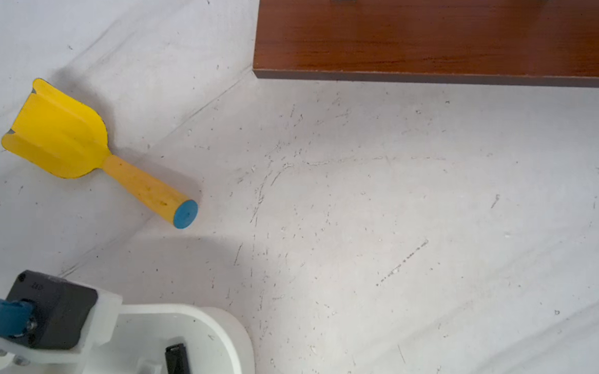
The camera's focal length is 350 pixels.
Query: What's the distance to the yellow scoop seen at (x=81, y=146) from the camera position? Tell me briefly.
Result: 0.344 metres or so.
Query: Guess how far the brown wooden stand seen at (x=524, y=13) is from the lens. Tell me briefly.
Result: 0.278 metres.
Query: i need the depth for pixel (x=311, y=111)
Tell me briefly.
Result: Depth: 0.315 metres.
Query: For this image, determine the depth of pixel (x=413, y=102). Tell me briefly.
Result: Close to 0.299 metres.
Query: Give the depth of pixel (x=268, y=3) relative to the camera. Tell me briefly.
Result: Estimated at 0.323 metres.
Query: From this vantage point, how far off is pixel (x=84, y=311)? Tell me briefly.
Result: Looks like 0.200 metres.
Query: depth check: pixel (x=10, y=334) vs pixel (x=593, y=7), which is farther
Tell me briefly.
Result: I'd go with pixel (x=593, y=7).
